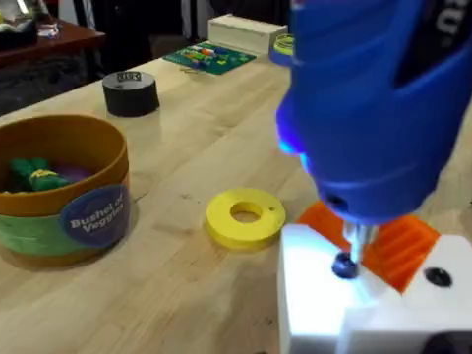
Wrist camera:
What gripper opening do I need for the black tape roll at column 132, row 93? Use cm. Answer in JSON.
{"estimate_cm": 8.0}

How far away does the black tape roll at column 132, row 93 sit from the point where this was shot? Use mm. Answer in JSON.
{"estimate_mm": 570}

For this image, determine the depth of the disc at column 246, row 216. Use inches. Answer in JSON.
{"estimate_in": 16.3}

